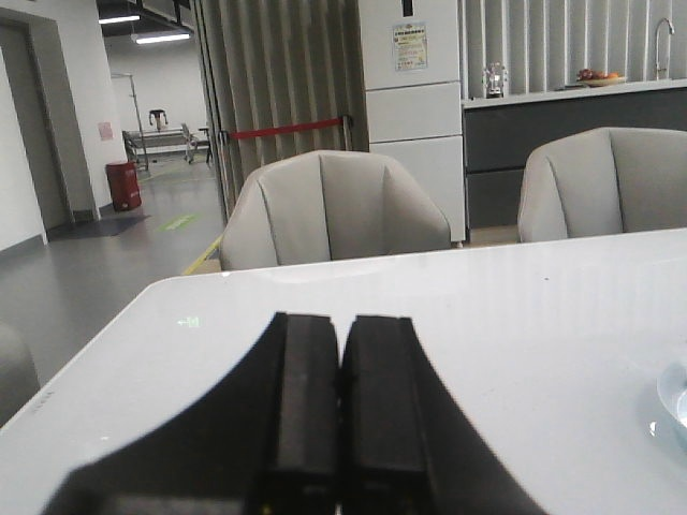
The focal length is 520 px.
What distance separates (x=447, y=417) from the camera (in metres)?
0.083

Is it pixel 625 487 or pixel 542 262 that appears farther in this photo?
pixel 542 262

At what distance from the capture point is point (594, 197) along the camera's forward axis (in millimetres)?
1073

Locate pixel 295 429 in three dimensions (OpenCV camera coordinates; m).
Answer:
(-0.007, 0.030, 0.081)

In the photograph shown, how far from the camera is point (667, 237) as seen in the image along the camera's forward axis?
34.00 inches

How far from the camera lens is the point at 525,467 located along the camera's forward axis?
15.34 inches

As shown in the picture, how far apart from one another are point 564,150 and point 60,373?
96.7 cm

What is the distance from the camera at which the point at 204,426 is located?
0.075m

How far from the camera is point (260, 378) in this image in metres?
0.090

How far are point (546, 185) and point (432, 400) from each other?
1.041 m

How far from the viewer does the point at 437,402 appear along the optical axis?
3.42 inches

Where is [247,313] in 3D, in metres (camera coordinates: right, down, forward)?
(-0.135, 0.112, 0.734)

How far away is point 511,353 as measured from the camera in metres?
0.553

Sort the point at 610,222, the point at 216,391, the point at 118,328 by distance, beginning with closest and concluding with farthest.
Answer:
the point at 216,391 → the point at 118,328 → the point at 610,222

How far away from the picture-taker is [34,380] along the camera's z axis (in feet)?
2.455

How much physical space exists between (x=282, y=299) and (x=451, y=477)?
709 mm

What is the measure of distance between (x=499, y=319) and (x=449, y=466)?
589mm

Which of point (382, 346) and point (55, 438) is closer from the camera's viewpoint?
point (382, 346)

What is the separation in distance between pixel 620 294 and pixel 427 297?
0.240 metres

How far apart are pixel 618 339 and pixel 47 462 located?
0.558 m

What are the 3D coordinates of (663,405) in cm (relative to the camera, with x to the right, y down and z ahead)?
(25.3, 13.6, 42.0)

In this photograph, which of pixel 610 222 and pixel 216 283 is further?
pixel 610 222

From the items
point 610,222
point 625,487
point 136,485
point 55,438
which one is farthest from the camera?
point 610,222
